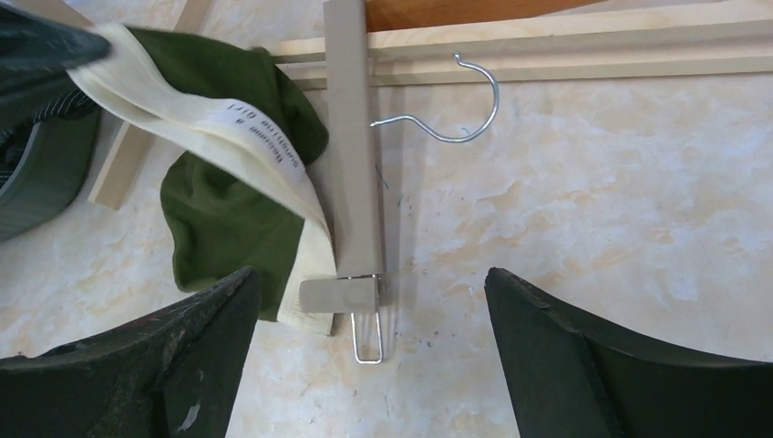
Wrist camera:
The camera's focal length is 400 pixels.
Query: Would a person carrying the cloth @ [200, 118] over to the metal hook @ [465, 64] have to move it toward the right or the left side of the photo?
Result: Right.
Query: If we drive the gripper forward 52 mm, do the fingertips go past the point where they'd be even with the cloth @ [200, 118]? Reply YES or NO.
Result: NO.
